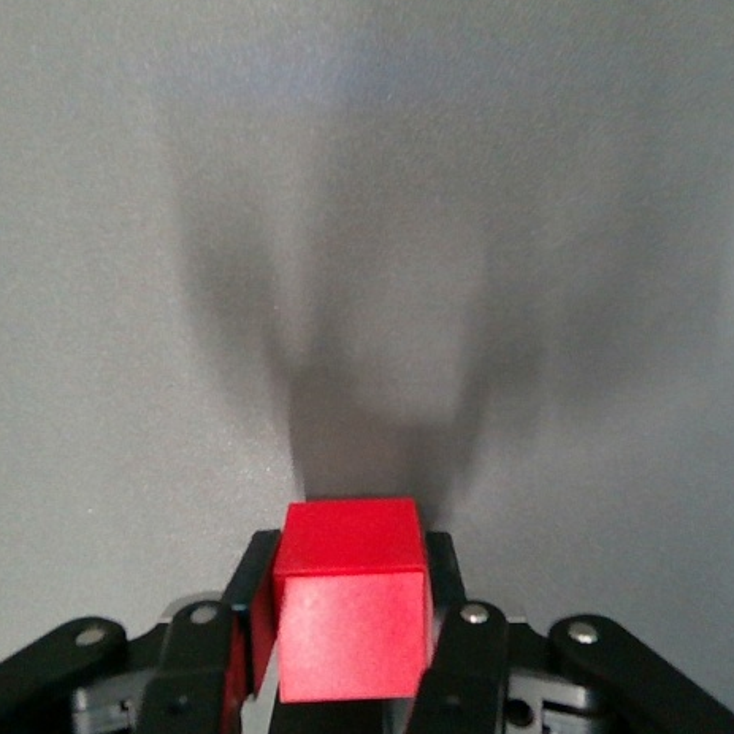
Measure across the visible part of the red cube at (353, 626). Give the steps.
Physical size ≈ 4.6 cm
Opposite edges: (349, 500), (356, 702)
Size in the image = sqrt((356 - 349)^2 + (702 - 500)^2) = 202 px
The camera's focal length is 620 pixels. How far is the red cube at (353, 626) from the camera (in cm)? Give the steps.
Depth = focal length * physical size / size in the image = 620 * 4.6 / 202 = 14.1 cm
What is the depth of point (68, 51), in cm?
14.5
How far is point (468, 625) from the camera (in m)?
0.113
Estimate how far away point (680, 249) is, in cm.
15.9
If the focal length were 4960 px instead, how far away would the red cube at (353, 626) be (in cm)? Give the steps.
Depth = focal length * physical size / size in the image = 4960 * 4.6 / 202 = 113.0 cm
